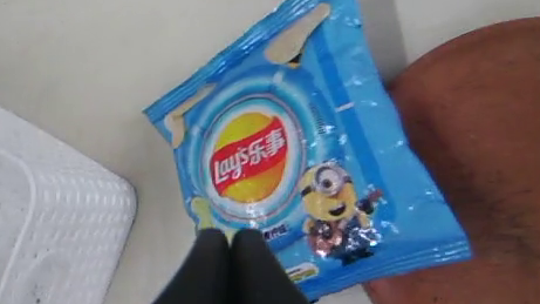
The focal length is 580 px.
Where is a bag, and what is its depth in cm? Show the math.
Pixel: (300, 141)
Edges: (243, 36), (354, 284)
Apparent span = √((354 - 243)² + (284 - 36)²) = 272 px
Real span ≈ 12.4 cm
Depth = focal length · real span / apparent span = 580 · 12.4 / 272 = 26.4 cm
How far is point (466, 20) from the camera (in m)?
0.263
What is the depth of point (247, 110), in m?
0.275
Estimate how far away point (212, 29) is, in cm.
32.4
